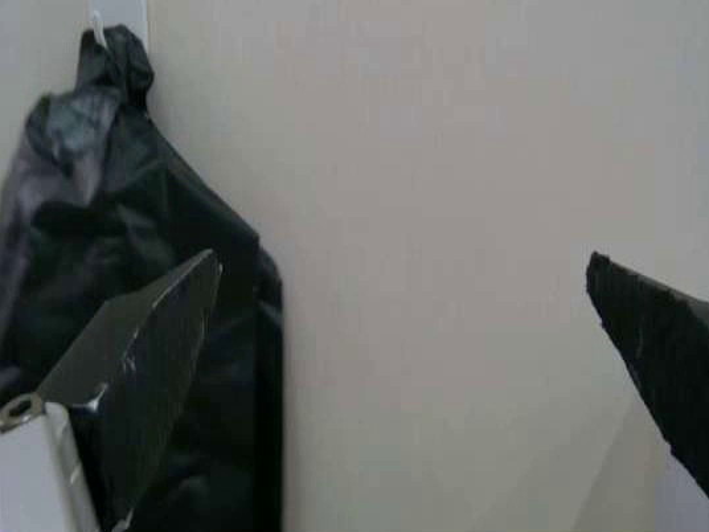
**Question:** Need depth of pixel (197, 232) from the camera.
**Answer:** It's 37.3 cm away.

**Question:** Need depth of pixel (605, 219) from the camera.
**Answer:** It's 40.6 cm away.

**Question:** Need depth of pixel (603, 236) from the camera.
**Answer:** It's 40.8 cm away.

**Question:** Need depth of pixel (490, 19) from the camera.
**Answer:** It's 38.1 cm away.

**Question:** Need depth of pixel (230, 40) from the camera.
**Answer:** It's 38.5 cm away.

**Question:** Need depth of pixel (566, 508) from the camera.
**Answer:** It's 44.8 cm away.

